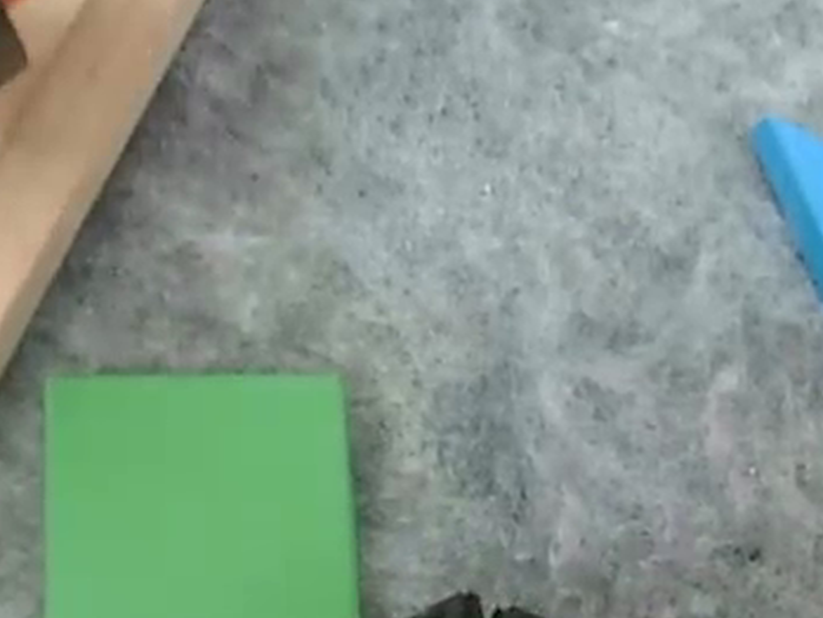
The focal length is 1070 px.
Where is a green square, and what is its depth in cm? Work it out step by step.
Pixel: (196, 513)
Edge pixels: (43, 526), (354, 526)
Span in pixels = 354 - 43 = 311 px
Actual span ≈ 3.7 cm
Depth = focal length × actual span / span in pixels = 1070 × 3.7 / 311 = 12.7 cm
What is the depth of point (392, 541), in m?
0.149
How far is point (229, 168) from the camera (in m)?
0.153
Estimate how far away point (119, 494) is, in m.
0.131
